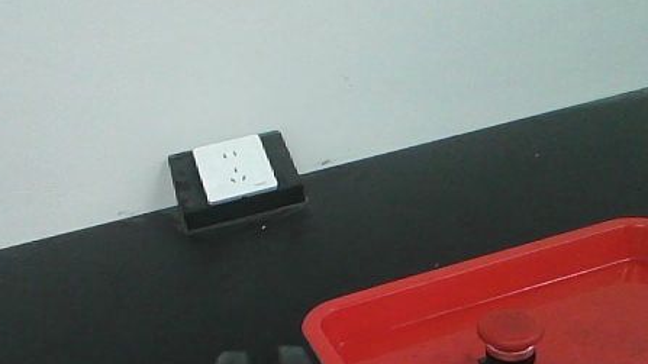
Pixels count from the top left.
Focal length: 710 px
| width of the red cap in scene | 3.6cm. |
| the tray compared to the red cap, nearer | The red cap. |
